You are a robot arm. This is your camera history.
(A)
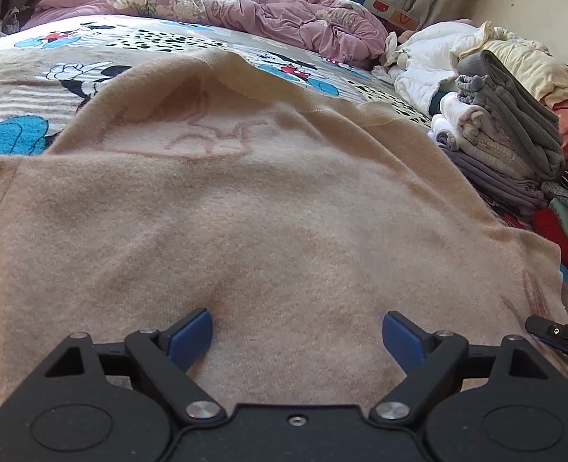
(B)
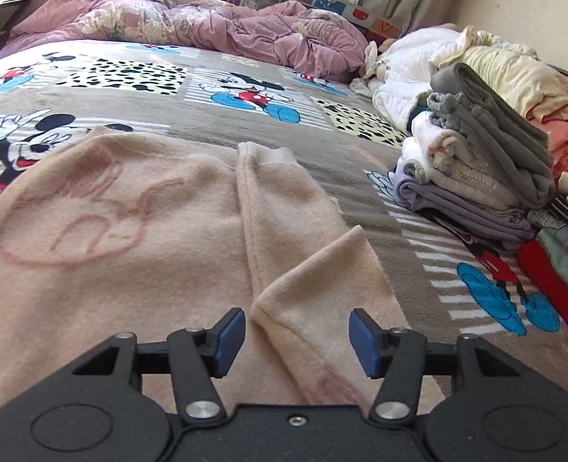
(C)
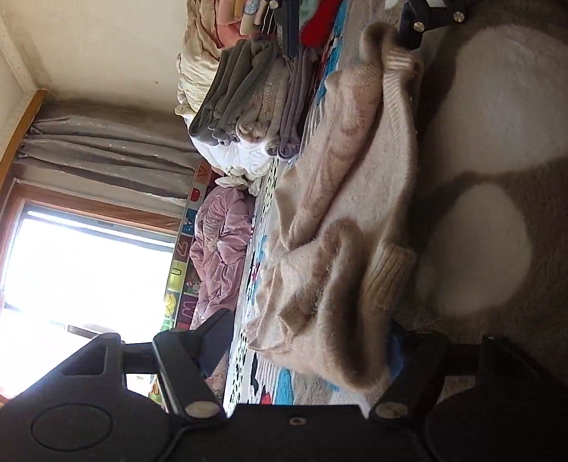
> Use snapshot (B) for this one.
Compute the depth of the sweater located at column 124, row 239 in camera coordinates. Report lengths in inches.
9 inches
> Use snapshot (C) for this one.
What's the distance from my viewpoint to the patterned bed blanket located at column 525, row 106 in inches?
4 inches
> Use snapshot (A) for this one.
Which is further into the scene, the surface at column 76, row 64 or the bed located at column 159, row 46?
the bed located at column 159, row 46
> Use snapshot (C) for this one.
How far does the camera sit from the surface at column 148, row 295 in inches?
74 inches
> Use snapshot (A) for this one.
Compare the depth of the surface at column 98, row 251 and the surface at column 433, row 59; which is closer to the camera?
the surface at column 98, row 251
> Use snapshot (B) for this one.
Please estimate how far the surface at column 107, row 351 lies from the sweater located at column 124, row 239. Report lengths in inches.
6 inches
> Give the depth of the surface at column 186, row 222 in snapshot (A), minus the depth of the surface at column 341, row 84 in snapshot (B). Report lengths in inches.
-41 inches
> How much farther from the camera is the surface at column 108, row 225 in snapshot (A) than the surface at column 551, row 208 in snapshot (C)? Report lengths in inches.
3 inches
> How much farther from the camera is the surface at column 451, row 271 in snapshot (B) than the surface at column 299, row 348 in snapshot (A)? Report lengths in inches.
8 inches
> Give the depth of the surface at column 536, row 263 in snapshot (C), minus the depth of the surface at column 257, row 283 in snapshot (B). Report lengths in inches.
-6 inches
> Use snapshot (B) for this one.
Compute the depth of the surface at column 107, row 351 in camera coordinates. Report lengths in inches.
3 inches
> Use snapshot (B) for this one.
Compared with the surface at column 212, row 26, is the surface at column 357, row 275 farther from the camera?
no
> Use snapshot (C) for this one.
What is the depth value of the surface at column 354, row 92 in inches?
8 inches
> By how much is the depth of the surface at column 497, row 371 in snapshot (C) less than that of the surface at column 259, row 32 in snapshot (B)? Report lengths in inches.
44 inches
